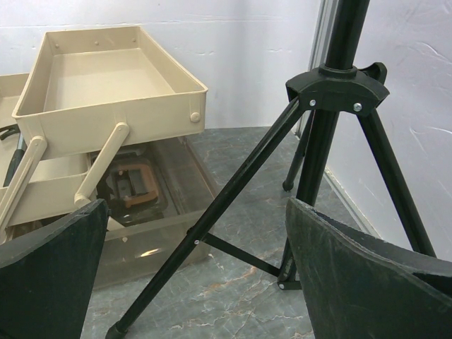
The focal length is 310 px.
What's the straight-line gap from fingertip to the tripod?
~138 mm
